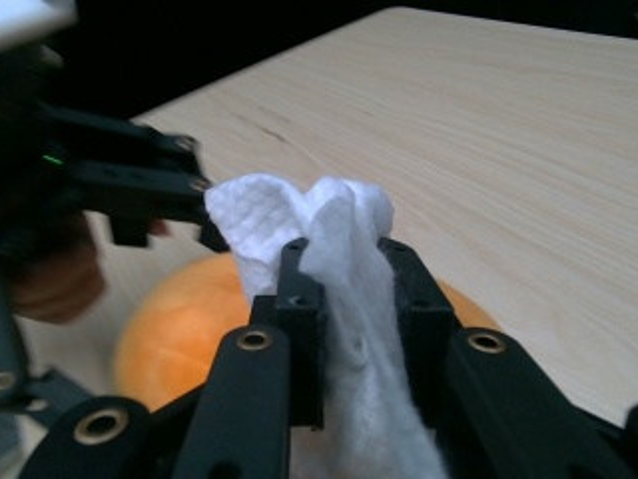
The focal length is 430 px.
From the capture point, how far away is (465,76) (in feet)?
1.451

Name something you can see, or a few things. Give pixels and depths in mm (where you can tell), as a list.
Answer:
- plush (178, 330)
- wipe (327, 214): 89 mm

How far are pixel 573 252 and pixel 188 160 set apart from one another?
0.217 m

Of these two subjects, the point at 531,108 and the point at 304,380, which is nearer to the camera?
the point at 304,380

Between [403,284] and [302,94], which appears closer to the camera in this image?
[403,284]

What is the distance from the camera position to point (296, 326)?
0.074m

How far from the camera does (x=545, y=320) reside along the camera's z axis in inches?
8.80

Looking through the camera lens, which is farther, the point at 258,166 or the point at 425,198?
the point at 258,166

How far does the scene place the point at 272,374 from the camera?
0.061 meters

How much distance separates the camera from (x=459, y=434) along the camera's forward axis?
0.067 metres

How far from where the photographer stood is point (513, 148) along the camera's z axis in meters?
0.337

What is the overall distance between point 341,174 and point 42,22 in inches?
9.66

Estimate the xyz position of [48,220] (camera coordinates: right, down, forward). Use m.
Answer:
(-0.098, -0.007, 0.153)

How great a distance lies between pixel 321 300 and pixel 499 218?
23.5 centimetres

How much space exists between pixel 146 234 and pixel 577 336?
0.205 m

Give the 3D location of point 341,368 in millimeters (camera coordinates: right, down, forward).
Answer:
(4, 23, 79)

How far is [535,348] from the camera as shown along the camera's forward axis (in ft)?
0.698

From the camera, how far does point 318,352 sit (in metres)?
0.074
